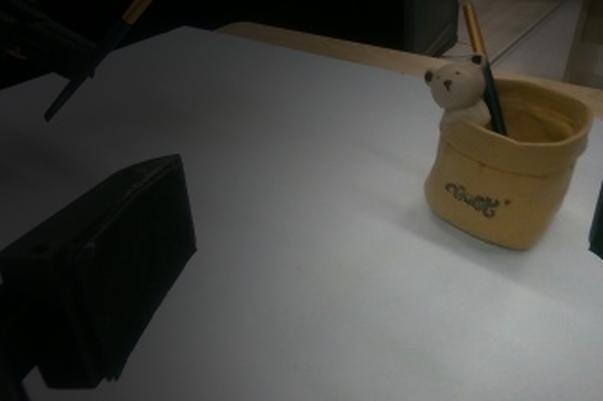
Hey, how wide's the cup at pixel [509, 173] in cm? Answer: approx. 7.4 cm
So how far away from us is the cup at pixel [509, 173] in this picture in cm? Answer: approx. 20.8 cm
